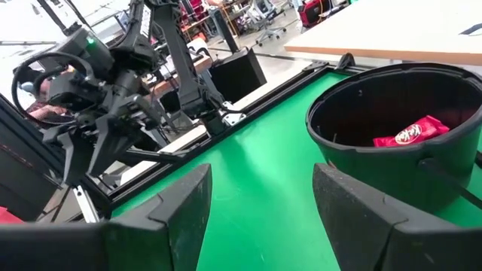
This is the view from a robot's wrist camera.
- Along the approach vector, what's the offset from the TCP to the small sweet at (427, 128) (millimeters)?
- 204 millimeters
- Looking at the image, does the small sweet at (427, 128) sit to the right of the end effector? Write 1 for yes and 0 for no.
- 1
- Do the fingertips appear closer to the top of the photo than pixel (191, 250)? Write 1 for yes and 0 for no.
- 1
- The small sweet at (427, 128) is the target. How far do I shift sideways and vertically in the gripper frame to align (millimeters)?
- right: 234 millimeters, then down: 49 millimeters
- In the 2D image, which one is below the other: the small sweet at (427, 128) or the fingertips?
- the fingertips
